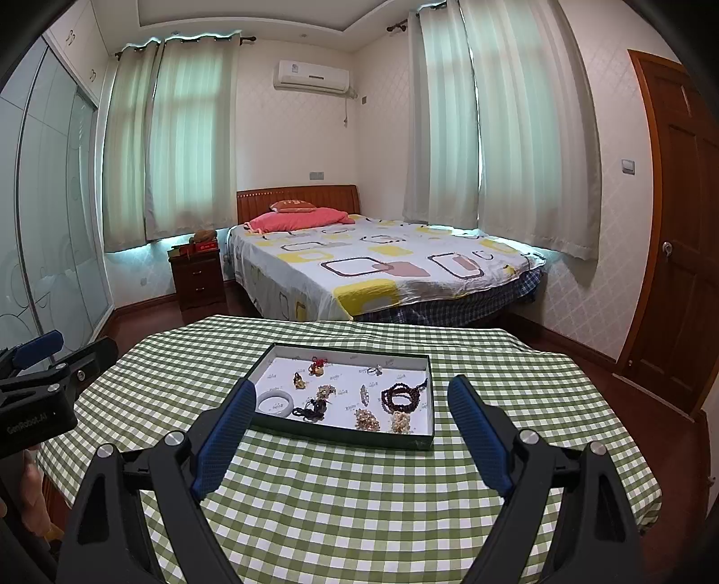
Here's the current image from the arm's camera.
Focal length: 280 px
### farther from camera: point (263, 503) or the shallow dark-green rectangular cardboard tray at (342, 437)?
shallow dark-green rectangular cardboard tray at (342, 437)

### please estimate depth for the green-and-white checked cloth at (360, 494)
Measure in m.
0.290

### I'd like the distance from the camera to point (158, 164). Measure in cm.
173.0

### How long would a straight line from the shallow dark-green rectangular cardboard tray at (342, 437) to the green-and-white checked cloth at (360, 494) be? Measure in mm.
94

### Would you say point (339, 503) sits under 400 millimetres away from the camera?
Yes.

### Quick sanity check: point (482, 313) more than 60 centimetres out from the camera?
Yes.

